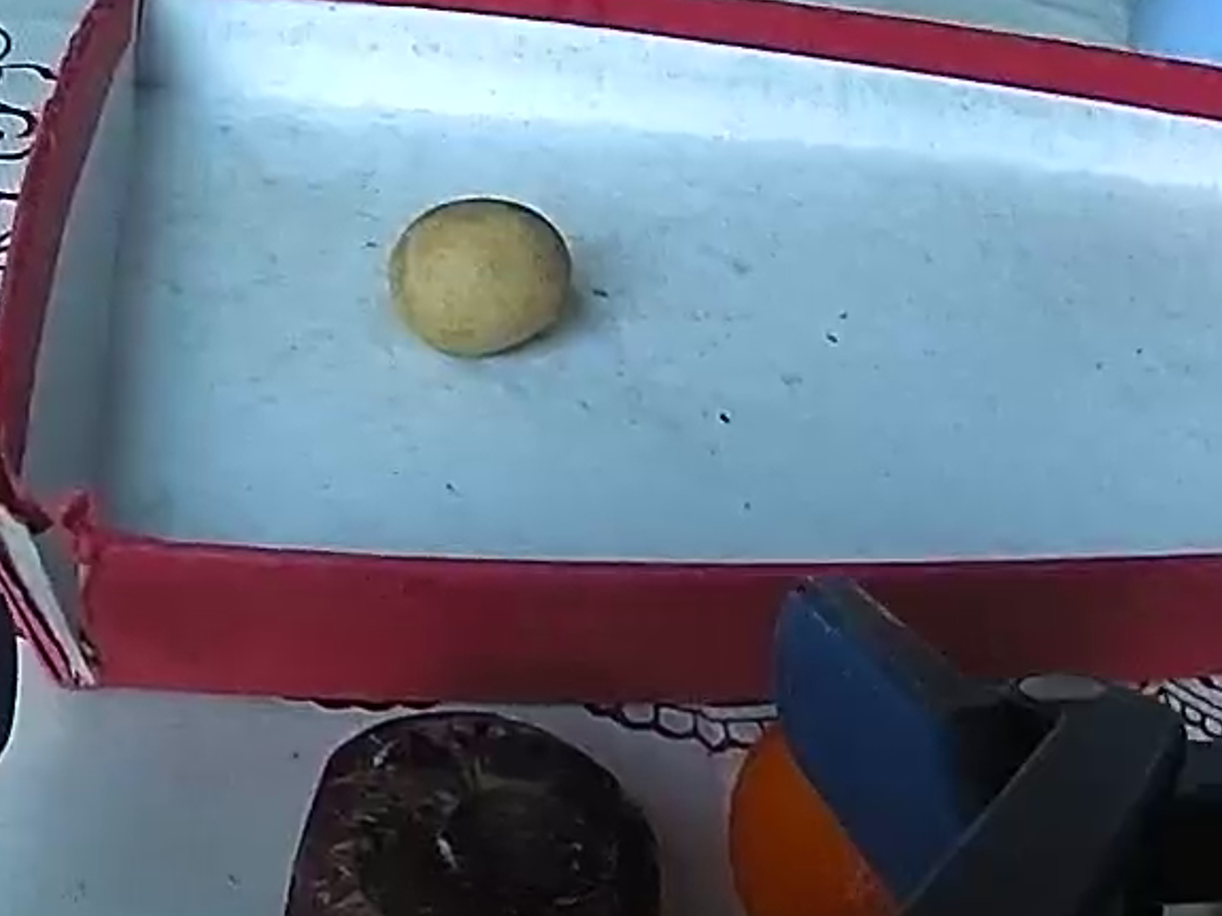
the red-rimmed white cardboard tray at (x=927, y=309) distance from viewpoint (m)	0.319
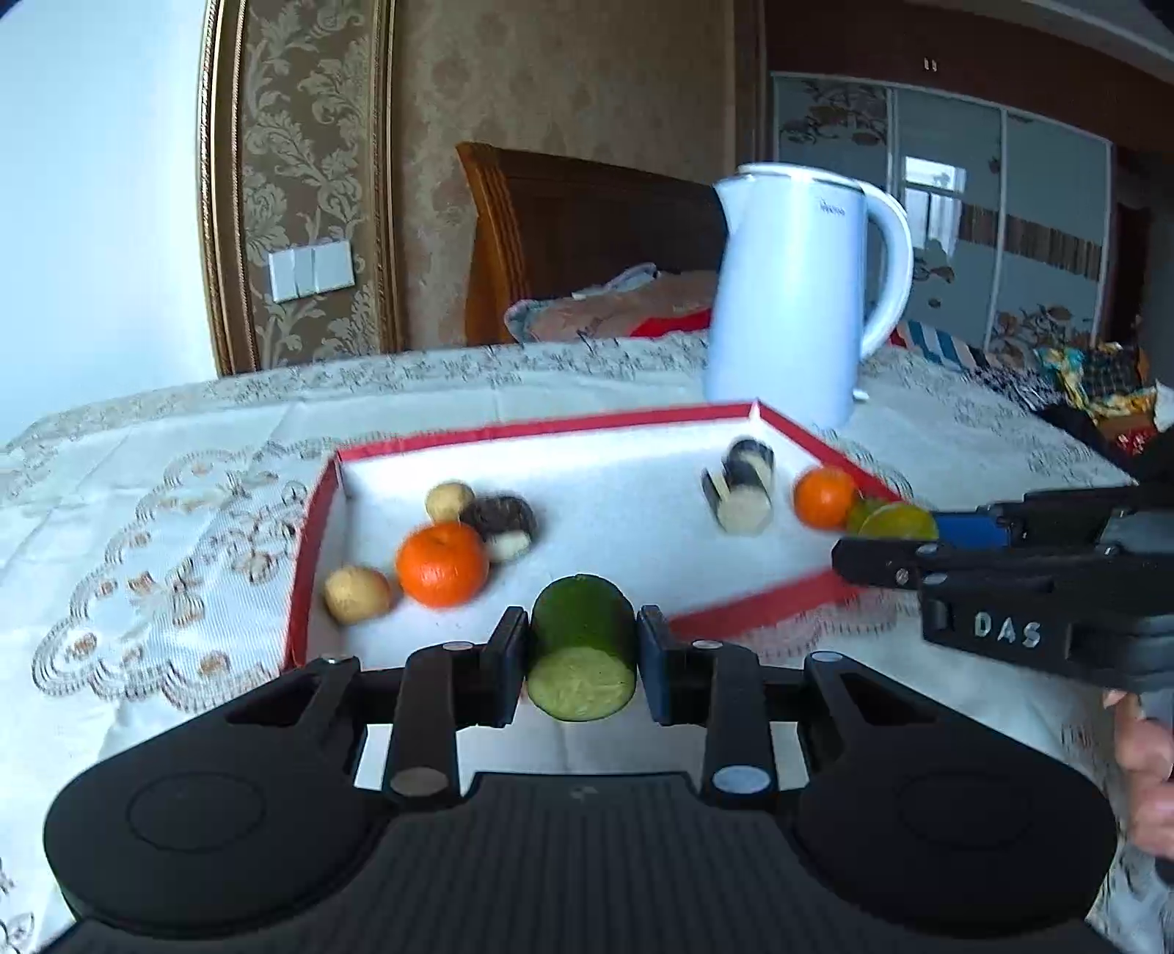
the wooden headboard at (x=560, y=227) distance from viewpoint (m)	1.327
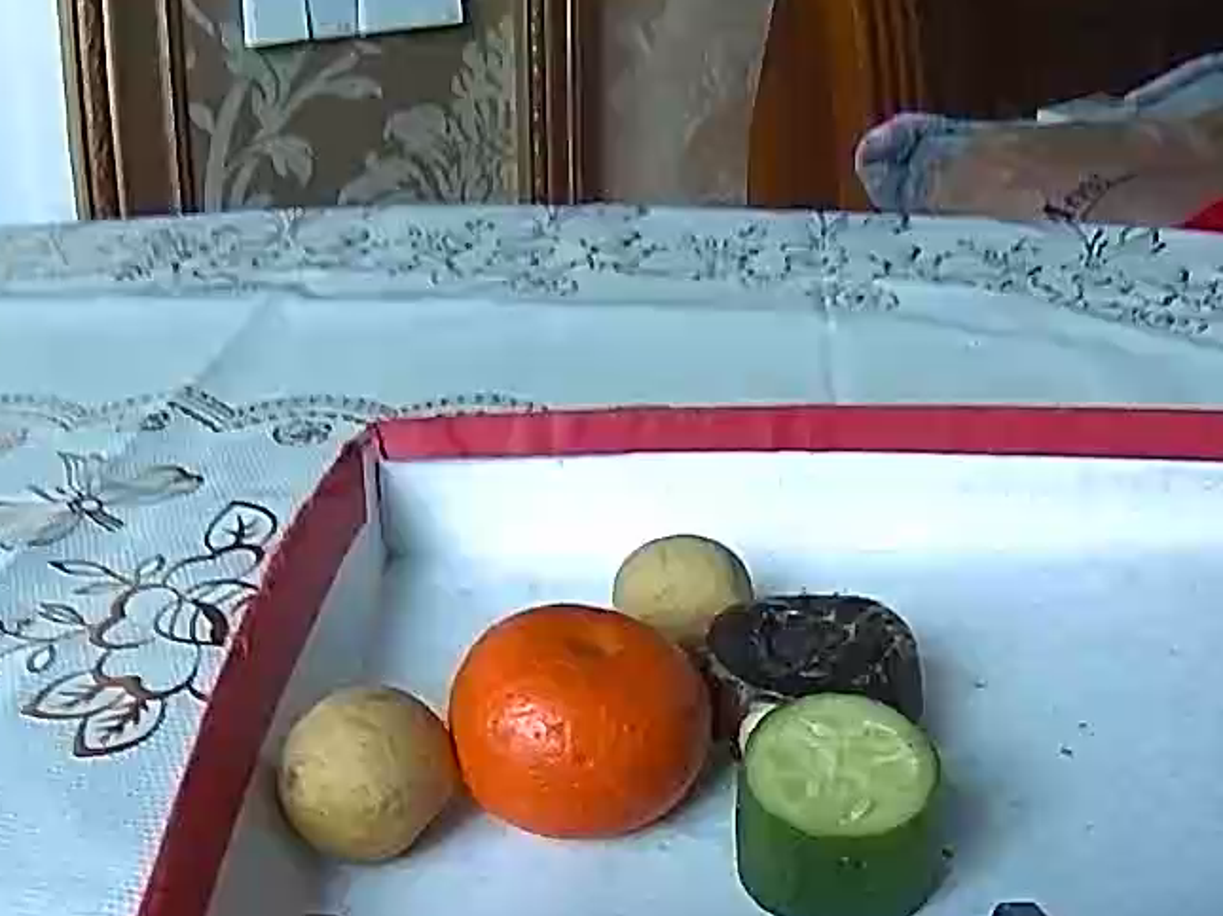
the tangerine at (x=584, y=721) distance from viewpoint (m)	0.227
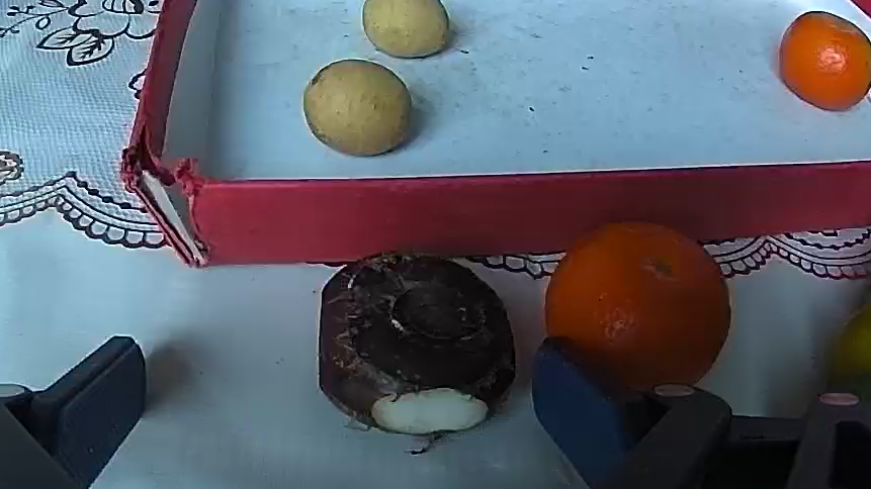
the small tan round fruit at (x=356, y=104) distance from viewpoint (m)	0.214
